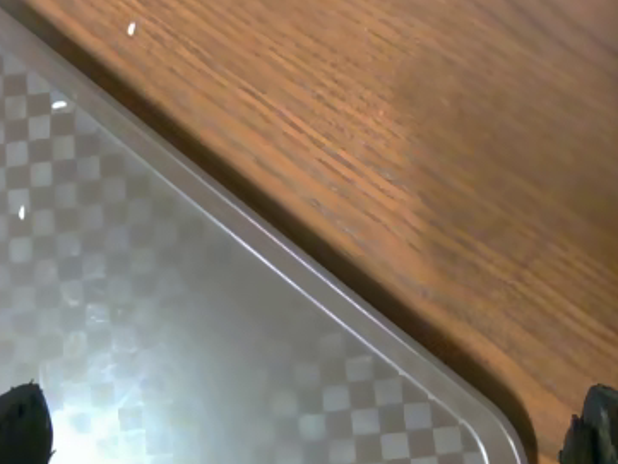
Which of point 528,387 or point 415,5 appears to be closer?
point 528,387

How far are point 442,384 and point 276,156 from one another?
137 mm

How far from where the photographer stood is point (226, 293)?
0.894 ft

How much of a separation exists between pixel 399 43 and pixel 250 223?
0.122 meters

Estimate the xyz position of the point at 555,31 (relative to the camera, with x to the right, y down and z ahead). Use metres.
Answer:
(0.127, -0.104, 0.287)

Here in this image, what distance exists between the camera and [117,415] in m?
0.267

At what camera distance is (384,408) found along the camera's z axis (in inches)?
10.37

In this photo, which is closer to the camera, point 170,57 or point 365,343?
point 365,343

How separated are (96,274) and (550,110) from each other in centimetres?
24.3

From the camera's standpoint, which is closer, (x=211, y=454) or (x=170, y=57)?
(x=211, y=454)

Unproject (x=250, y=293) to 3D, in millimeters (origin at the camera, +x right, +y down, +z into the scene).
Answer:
(-29, 30, 272)

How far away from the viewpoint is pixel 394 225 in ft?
0.909

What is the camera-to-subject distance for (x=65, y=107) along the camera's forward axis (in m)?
0.287

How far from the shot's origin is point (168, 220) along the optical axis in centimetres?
27.8

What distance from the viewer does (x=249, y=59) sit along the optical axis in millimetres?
291

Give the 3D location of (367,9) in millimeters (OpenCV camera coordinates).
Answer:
(31, -117, 292)

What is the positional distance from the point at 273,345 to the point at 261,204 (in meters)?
0.070

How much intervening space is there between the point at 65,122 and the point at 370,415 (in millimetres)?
213

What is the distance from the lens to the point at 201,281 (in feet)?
0.898

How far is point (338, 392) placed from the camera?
0.265 m

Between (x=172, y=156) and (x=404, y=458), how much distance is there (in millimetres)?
184
